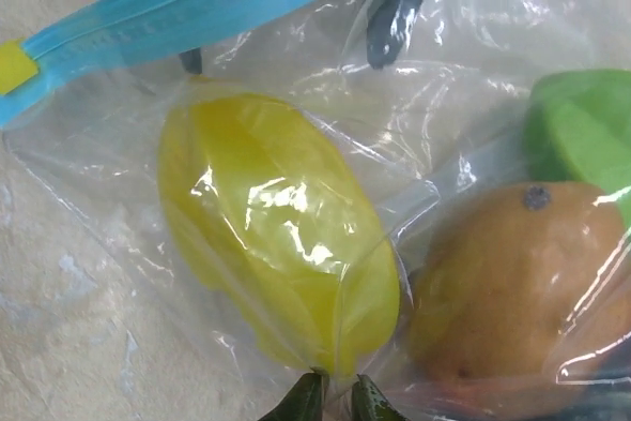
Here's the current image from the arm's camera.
The vertical direction in the picture that takes the blue zip strip to the bag at (x=437, y=155) is down.
direction to move the blue zip strip to reach the brown fruit at (x=529, y=299), left or right: right
Moving the bag at (x=437, y=155) over to the blue zip strip requires a horizontal shift in the frame to the left.
The horizontal direction the blue zip strip must move in the image to reach the yellow fake fruit at (x=283, y=245) is right.
The answer for where the blue zip strip is vertically in the image relative to the yellow fake fruit at (x=283, y=245) is up.
In this shot, the vertical image direction of the brown fruit at (x=529, y=299) with respect to the bag at (x=437, y=155) is down.
Along the camera's depth axis, the yellow fake fruit at (x=283, y=245) relative to the bag at (x=437, y=155) is closer.
